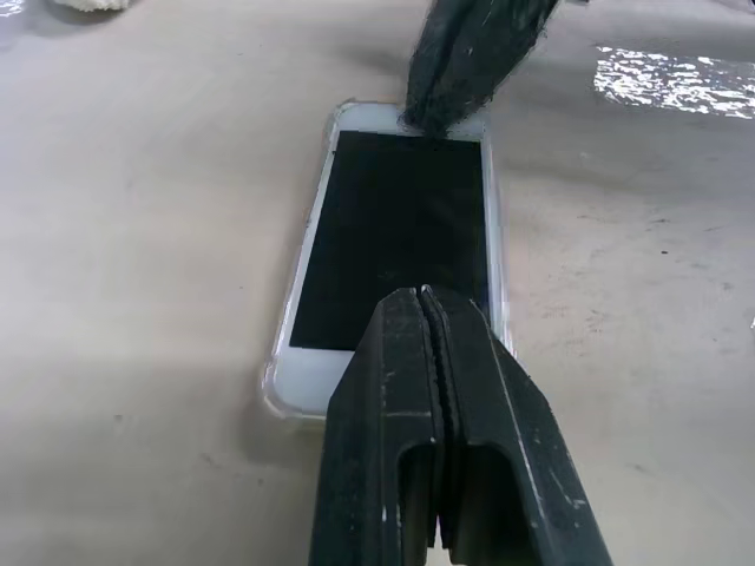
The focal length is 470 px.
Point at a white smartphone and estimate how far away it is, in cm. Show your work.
Location: (405, 215)
Opposite edges: (299, 255), (504, 281)
Apparent size = √((504 − 299)² + (281 − 255)²) = 207 px
True size ≈ 6.0 cm
Distance from the camera = focal length × true size ÷ apparent size = 470 × 6.0 ÷ 207 = 13.6 cm
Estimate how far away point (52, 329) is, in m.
0.126
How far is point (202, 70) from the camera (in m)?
0.198
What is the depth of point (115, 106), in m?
0.184
